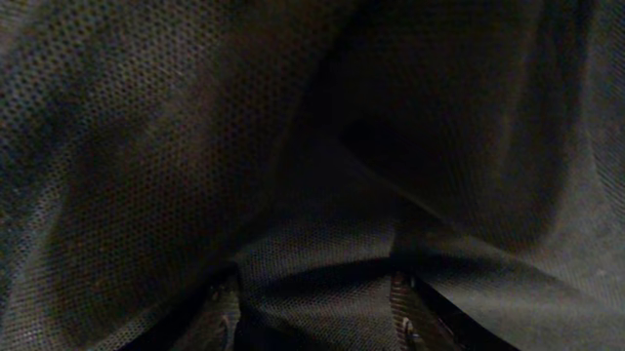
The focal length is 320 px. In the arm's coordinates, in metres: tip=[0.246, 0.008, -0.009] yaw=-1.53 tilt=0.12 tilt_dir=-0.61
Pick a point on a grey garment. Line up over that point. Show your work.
Grey garment: at (179, 101)
Where the gripper would land: (310, 274)
Error right in the picture ≈ -0.032 m
Error up in the picture ≈ 0.054 m
Picture right, in the arm's axes = (cos(yaw), sin(yaw)) = (cos(-1.53), sin(-1.53)) = (0.041, -0.999)
Picture up, in the arm's axes = (-sin(yaw), cos(yaw)) = (0.999, 0.041)
Move = error right · picture right + error up · picture up = -0.032 · (0.041, -0.999) + 0.054 · (0.999, 0.041) = (0.053, 0.034) m
New position = tip + move = (0.246, 0.008) + (0.053, 0.034) = (0.299, 0.042) m
Length of the move = √(0.053² + 0.034²) = 0.063 m
Lined up to begin with (within 0.02 m)? 0.063 ≥ 0.02, so no
